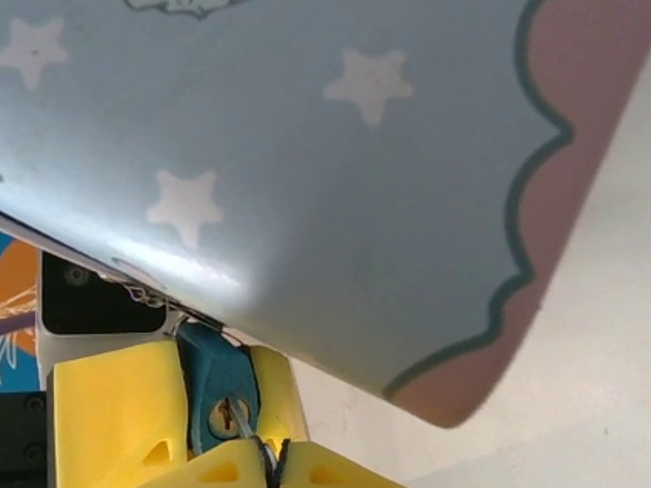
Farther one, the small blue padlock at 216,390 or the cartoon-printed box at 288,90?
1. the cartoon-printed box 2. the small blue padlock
2.
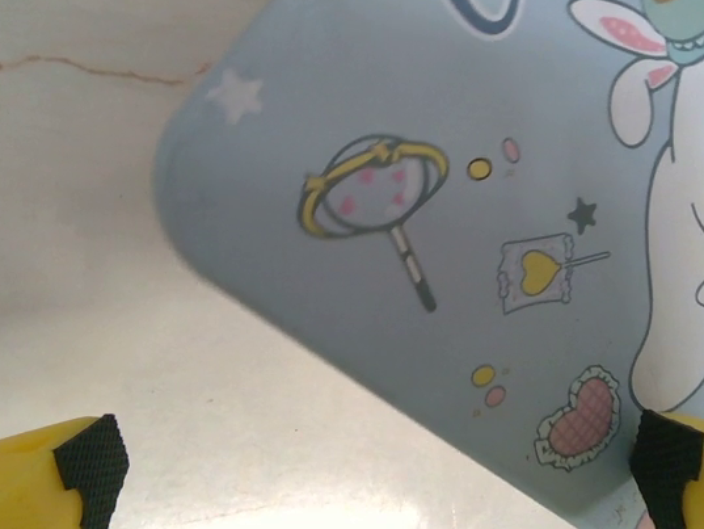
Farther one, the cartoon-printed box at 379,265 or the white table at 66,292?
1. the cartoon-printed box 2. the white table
2.
